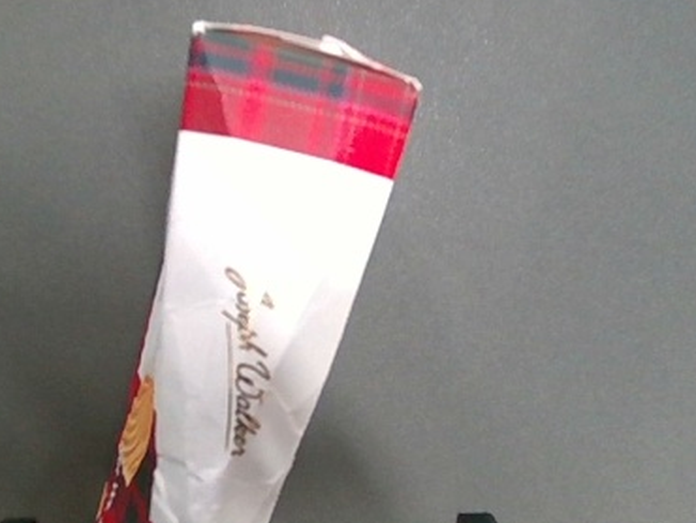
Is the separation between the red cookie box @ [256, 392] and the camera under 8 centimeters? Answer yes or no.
No
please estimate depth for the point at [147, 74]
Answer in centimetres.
22.3 centimeters
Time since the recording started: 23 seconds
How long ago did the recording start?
The recording started 23 seconds ago.
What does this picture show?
A white and red tartan-patterned carton with handwriting-style lettering is seen against a plain grey background.
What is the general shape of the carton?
A long rectangular box
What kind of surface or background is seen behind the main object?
A plain grey surface
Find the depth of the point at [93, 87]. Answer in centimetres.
22.1 centimeters
